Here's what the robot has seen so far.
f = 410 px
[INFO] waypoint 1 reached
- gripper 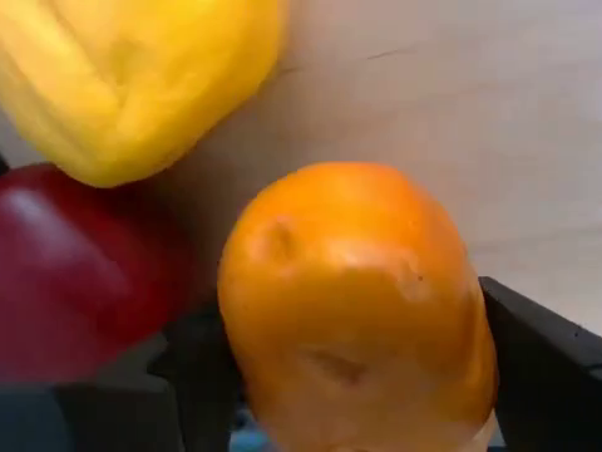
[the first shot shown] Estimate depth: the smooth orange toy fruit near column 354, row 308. about 7.2 cm
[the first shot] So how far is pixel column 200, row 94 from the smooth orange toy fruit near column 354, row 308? about 5.4 cm
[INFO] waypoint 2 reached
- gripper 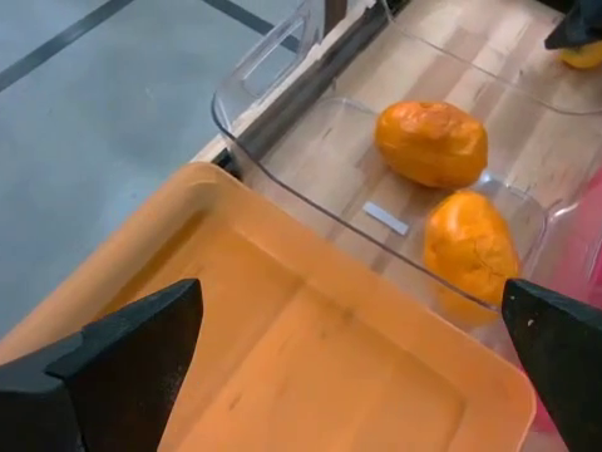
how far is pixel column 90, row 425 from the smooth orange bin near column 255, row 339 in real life about 22.7 cm
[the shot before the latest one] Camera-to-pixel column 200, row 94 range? about 8.6 cm
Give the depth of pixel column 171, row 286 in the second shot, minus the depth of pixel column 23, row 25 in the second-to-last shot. 2.6 cm
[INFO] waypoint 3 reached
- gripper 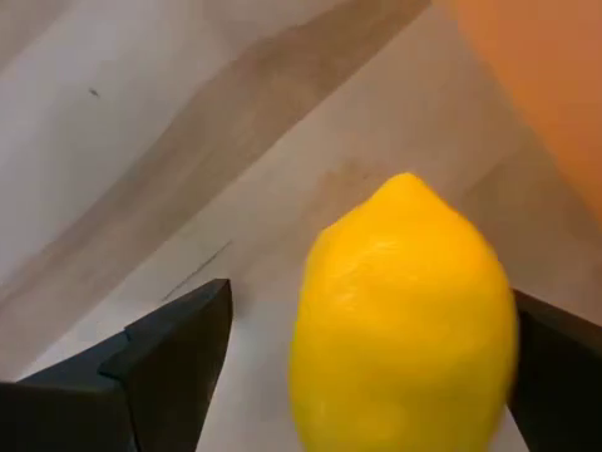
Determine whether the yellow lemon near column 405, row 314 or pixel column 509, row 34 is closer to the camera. the yellow lemon near column 405, row 314
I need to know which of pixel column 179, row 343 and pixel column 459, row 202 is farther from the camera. pixel column 459, row 202
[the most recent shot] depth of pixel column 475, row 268 about 7.2 cm
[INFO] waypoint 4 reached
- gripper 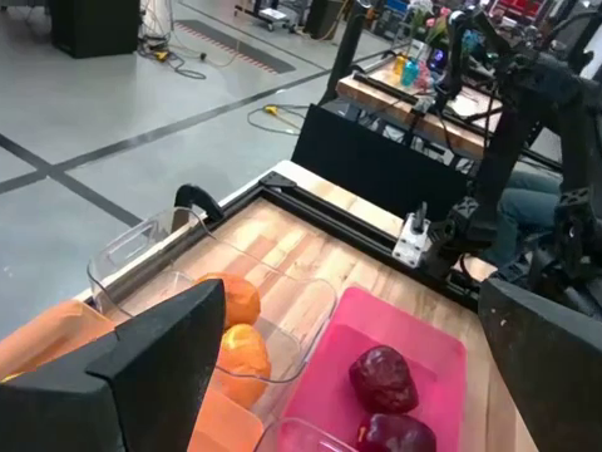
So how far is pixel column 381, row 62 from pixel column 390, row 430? about 209.5 cm
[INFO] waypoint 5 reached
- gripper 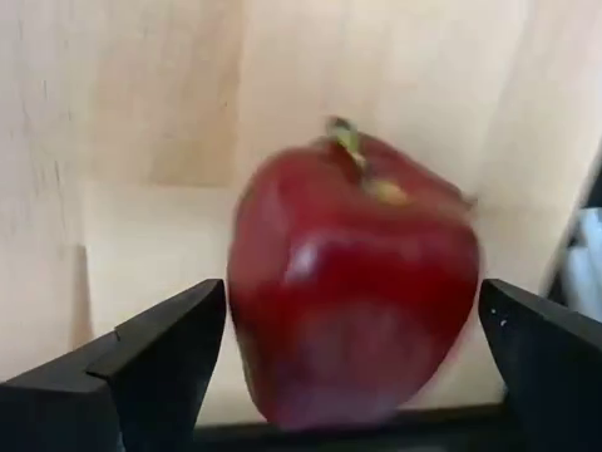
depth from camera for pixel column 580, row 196 about 16.9 cm
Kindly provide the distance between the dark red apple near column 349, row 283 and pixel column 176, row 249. about 7.9 cm
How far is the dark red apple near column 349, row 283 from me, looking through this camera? about 8.6 cm
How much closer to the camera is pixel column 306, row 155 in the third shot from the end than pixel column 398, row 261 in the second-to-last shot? 63.8 cm
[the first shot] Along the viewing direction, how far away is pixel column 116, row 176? about 9.4 cm
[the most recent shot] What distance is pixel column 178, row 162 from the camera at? about 13.1 cm
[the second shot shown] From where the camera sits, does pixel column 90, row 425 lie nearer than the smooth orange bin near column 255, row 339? yes
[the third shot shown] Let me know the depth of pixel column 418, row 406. about 6.9 cm
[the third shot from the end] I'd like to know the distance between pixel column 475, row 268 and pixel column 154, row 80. about 8.7 cm
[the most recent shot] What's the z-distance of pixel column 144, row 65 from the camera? about 11.9 cm
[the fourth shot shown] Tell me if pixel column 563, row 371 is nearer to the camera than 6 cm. no
